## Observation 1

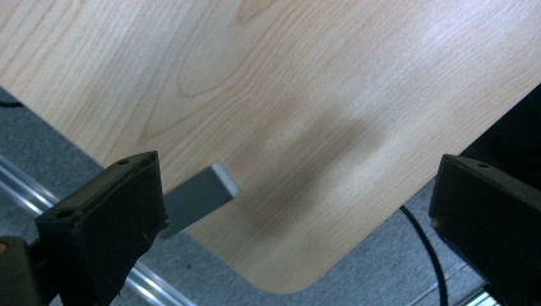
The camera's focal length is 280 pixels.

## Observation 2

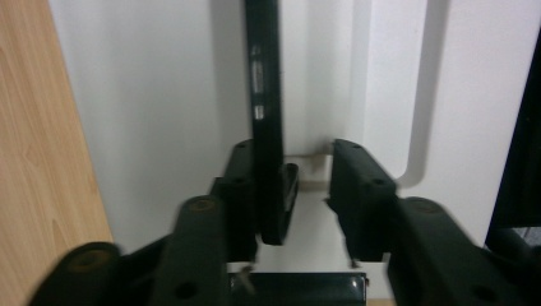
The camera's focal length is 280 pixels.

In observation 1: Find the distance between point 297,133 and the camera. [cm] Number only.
13.4

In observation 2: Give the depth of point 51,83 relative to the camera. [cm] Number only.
25.4

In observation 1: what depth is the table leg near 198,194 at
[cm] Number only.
13.9

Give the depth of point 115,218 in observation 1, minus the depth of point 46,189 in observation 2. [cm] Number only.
-22.3

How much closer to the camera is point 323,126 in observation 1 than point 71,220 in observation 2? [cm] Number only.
17.0

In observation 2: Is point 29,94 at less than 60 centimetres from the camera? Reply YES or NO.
YES

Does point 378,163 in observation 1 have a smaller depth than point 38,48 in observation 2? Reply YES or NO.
YES

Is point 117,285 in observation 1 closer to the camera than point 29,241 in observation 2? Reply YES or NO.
YES

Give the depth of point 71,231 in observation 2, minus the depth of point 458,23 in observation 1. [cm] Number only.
18.6

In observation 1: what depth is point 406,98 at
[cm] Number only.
13.0

